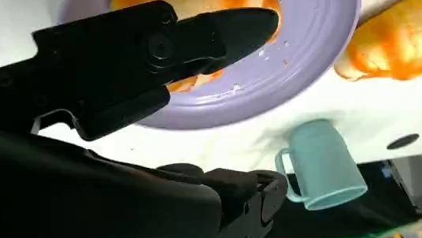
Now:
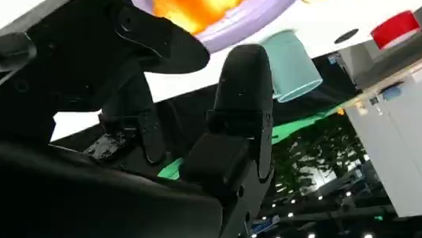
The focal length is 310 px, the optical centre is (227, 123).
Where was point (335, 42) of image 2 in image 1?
[388, 147]
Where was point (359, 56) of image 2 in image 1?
[419, 175]
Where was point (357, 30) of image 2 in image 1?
[416, 136]
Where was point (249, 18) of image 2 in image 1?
[266, 88]
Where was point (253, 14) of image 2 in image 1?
[272, 84]
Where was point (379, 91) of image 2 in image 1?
out of view
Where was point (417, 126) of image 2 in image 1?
out of view
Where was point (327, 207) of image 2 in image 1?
out of view
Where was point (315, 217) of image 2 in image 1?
out of view
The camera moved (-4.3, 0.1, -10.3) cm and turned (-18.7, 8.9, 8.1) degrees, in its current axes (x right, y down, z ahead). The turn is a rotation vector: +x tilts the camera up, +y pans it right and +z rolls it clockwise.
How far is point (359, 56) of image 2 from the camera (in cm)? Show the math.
Same point in image 1: (419, 175)
Lens distortion: small
Without the rotation = (419, 175) rotated by (18.7, -8.9, -8.1) degrees = (357, 50)
Shift in y = 50 - 56 = -6 px, too small to triangulate
Depth ≈ 210.5 cm
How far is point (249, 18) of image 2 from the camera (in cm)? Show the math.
Same point in image 1: (266, 88)
Lens distortion: small
Without the rotation = (266, 88) rotated by (18.7, -8.9, -8.1) degrees = (205, -24)
Shift in x = 205 - 249 = -44 px
Pixels from centre = 205 - 227 = -22 px
Depth = (focal length · move right - pixels from centre · move ahead) / shift = (310 · (-4.3) - (-22) · (-10.3)) / (-44) = (-1333 - 226.6) / (-44) = -1559.6 / (-44) = 35.4 cm
